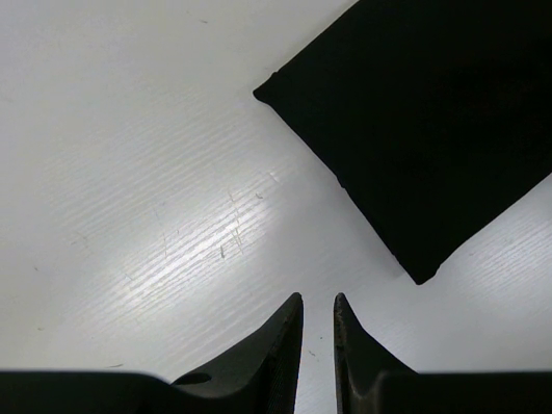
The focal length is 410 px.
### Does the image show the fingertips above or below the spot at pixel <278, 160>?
The fingertips appear below the spot at pixel <278, 160> in the image.

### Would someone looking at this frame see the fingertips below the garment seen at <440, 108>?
Yes.

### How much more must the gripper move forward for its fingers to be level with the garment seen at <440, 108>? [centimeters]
Roughly 18.9 centimeters ahead of the tips.

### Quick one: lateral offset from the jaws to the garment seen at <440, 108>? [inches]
It comes to 3.3 inches to the right.

